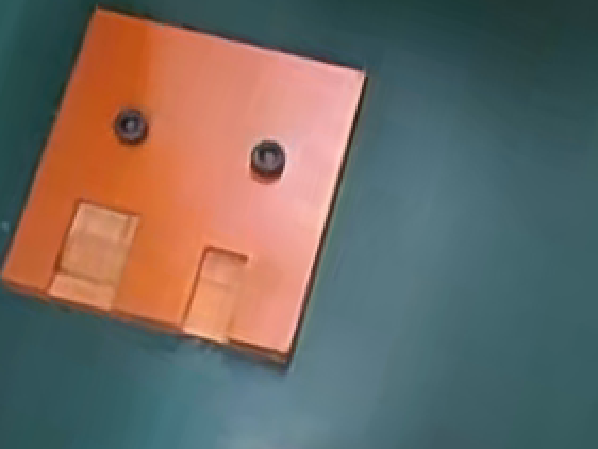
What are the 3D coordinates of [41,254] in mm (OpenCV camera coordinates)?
(-62, 7, 315)

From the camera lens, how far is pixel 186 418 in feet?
1.023

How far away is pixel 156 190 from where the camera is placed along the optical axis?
32.0 cm

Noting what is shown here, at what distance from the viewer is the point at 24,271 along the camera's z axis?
31.3 centimetres

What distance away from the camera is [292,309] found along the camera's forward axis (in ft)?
1.012

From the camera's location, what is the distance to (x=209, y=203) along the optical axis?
31.9cm

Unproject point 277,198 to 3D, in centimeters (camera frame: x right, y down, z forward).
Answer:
(-0.5, -0.6, 31.8)

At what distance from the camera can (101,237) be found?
31.8 centimetres

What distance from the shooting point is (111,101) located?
0.326 metres

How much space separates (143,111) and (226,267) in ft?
0.148

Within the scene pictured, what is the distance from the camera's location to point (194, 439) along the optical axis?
1.014 ft

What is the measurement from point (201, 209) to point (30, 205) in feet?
0.136

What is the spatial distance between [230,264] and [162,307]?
0.063 feet

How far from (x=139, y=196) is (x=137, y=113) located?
0.020 m

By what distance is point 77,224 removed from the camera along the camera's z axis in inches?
12.55

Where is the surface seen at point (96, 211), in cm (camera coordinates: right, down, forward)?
(-4.9, -0.3, 31.9)
